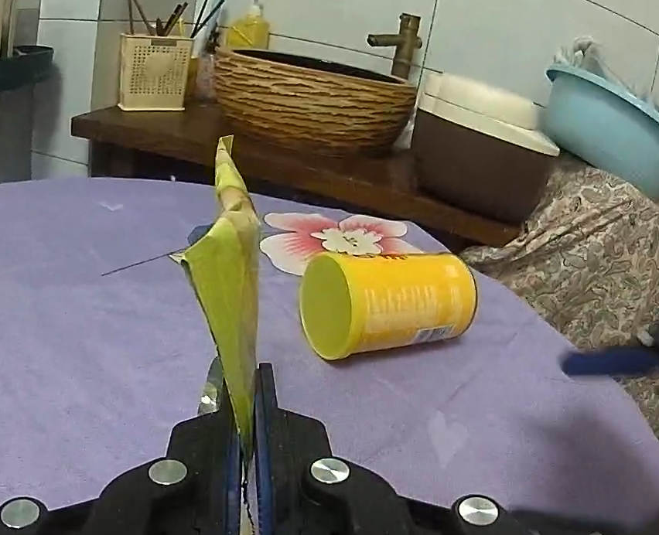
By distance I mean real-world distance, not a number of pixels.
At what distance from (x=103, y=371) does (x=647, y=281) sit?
0.796 meters

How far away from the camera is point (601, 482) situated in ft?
0.848

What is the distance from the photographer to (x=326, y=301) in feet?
1.007

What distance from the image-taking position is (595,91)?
0.688 metres

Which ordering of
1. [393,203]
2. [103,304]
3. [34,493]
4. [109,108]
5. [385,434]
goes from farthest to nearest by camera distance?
[109,108] > [393,203] > [103,304] > [385,434] > [34,493]

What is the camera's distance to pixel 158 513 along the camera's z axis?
63 mm

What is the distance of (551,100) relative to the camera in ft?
2.648

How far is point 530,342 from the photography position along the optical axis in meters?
0.377

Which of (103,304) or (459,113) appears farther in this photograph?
(459,113)

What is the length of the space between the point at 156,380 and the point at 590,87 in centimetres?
80.4

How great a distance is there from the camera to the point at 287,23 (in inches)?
41.25

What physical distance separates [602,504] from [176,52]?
0.952 m

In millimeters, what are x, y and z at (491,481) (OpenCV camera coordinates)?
(101, 125, 251)

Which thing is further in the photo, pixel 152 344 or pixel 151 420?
pixel 152 344

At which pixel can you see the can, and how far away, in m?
(388, 304), 0.301 m

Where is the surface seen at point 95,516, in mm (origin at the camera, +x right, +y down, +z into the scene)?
(-33, 37, 56)

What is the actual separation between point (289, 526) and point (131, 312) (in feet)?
0.865

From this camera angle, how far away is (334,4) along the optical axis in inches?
39.75
